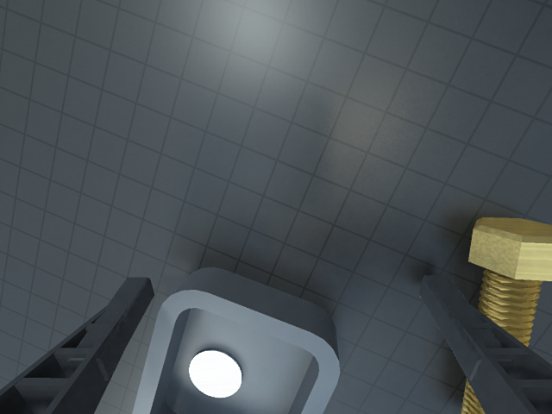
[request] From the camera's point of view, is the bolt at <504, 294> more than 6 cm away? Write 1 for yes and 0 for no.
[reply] 1
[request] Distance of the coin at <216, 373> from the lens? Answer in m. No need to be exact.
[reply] about 0.14 m
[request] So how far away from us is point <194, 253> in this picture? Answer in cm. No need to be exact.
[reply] about 13 cm
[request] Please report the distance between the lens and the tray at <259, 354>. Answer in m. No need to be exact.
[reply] about 0.13 m
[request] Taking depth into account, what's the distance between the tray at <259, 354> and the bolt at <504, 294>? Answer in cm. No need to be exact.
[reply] about 10 cm
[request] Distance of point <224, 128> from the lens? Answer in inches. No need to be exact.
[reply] about 5 in
